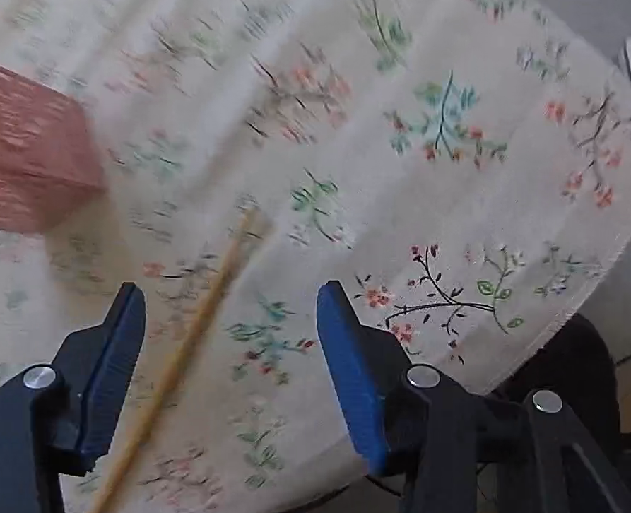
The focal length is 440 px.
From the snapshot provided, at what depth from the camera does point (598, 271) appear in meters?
0.17

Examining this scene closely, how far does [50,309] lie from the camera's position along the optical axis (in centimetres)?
24.0

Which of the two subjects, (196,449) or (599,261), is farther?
(196,449)

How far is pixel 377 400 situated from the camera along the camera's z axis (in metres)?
0.08

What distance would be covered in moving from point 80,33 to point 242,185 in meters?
0.17

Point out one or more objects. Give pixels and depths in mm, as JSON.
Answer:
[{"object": "loose chopstick", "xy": [182, 356], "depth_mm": 215}]

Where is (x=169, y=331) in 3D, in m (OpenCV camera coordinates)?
(-0.074, 0.041, 0.217)

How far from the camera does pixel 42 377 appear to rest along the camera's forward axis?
6.9 centimetres

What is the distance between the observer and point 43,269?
0.24 m

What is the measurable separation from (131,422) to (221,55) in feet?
0.70

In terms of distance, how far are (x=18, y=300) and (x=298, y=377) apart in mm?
201

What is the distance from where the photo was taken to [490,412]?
0.265 ft

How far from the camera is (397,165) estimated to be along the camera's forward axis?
0.19 m

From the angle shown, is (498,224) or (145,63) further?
(145,63)

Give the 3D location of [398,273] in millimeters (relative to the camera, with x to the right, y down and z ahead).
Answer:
(37, 8, 191)

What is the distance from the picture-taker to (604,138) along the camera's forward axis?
0.17m

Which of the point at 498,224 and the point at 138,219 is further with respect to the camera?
the point at 138,219

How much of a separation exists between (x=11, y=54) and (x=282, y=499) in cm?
37.3
